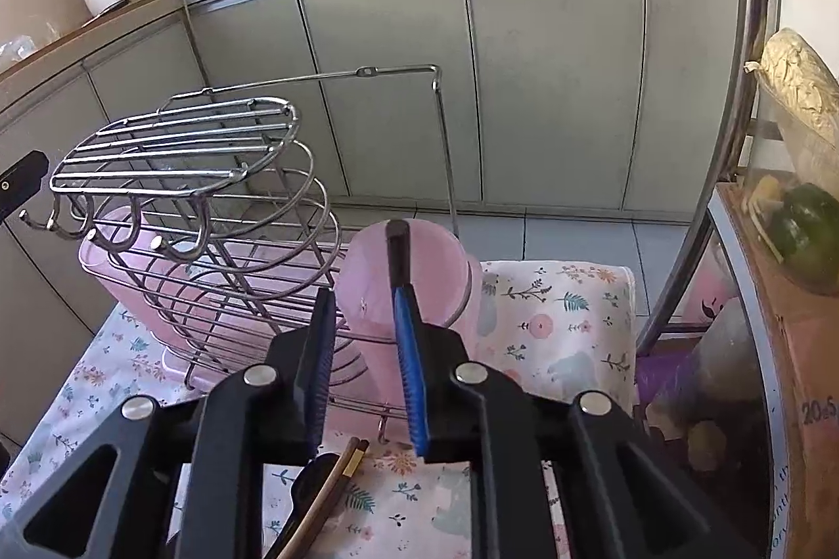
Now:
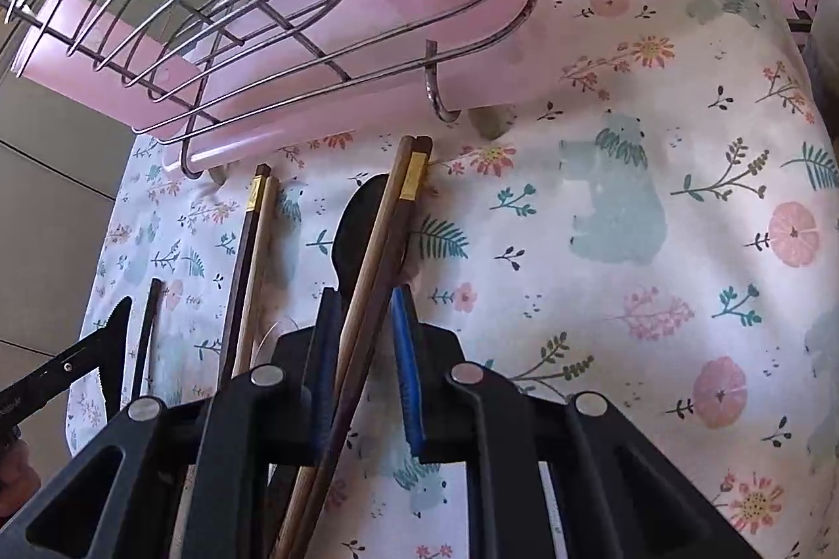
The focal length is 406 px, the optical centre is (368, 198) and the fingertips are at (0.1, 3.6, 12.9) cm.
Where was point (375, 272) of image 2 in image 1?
[320, 510]
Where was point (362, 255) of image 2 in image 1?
[312, 497]
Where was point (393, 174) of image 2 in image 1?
[342, 459]
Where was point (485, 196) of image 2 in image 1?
[391, 484]
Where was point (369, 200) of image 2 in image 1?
[322, 467]
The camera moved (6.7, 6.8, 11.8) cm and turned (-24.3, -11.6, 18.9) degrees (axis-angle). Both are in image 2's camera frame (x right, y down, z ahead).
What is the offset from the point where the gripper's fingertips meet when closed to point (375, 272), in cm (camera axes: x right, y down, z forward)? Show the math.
Match in image 1: (320, 510)
Lens distortion: too large to triangulate
Depth by eye ≈ 16.0 cm
Right of the camera = (x − centre x) × depth / focal length = (375 − 368) × 16.0 / 406 = 0.3 cm
Down from the camera = (y − centre y) × depth / focal length = (272 − 198) × 16.0 / 406 = 2.9 cm
From the fingertips = (right, down, depth) − fingertips = (0.3, 2.9, 16.0) − (0.1, 3.6, 12.9) = (0.2, -0.7, 3.1) cm
Would closing now pinch that exact spot? no
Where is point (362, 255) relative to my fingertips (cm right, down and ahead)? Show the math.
Match in image 1: (312, 497)
Lens distortion: too large to triangulate
Depth by eye ≈ 17.1 cm
Right of the camera = (x − centre x) × depth / focal length = (362 − 368) × 17.1 / 406 = -0.3 cm
Down from the camera = (y − centre y) × depth / focal length = (255 − 198) × 17.1 / 406 = 2.4 cm
From the fingertips = (right, down, depth) − fingertips = (-0.3, 2.4, 17.1) − (0.1, 3.6, 12.9) = (-0.4, -1.2, 4.2) cm
Would closing now pinch that exact spot? no
